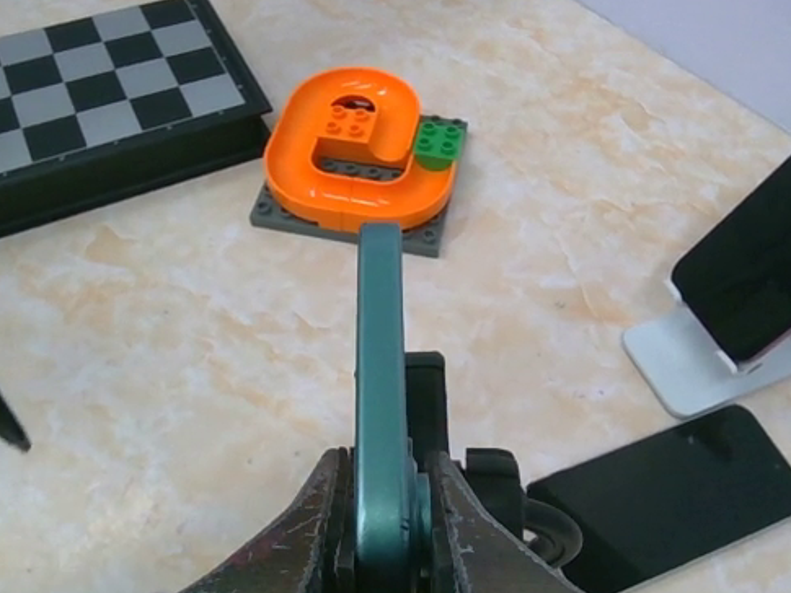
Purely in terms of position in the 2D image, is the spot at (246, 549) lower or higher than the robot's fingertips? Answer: Lower
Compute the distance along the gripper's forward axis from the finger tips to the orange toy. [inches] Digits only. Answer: 14.7
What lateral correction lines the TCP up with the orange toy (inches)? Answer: left by 1.5
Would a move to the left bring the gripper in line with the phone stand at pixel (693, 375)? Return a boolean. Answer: False
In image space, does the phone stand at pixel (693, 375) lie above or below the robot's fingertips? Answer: Above
